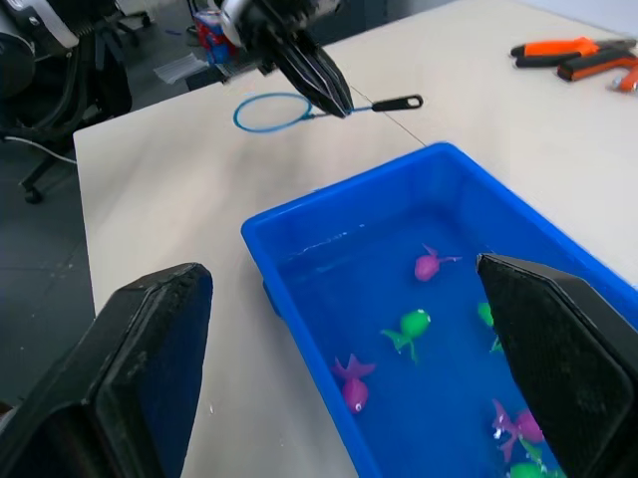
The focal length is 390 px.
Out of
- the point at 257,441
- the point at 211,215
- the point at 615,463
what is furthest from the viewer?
the point at 211,215

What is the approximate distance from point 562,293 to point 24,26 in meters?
0.382

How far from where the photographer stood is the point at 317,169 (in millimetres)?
448

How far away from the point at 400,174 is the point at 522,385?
26.0 cm

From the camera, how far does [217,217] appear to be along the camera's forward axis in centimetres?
41.4

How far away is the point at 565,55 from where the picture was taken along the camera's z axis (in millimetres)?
531

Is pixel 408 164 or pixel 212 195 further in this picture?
pixel 212 195

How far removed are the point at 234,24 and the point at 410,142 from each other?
26.5 cm

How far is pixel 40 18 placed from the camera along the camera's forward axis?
0.940 ft

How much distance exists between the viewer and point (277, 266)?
33.3 cm

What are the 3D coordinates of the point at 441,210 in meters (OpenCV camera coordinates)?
(0.110, -0.023, 0.351)

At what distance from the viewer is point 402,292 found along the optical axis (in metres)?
0.307

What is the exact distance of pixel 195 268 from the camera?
0.289 feet

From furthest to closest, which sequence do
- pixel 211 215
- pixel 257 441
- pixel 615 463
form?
pixel 211 215, pixel 257 441, pixel 615 463

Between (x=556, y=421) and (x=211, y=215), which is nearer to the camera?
(x=556, y=421)

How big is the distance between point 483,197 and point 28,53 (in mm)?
373

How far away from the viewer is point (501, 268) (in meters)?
0.088

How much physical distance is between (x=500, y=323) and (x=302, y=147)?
41.8 cm

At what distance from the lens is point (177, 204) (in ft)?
1.445

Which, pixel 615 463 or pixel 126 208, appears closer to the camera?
pixel 615 463

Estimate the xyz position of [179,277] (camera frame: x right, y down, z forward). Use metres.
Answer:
(-0.029, 0.009, 0.081)

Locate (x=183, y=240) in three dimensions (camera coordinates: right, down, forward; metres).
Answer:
(-0.138, 0.005, 0.398)

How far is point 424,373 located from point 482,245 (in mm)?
122
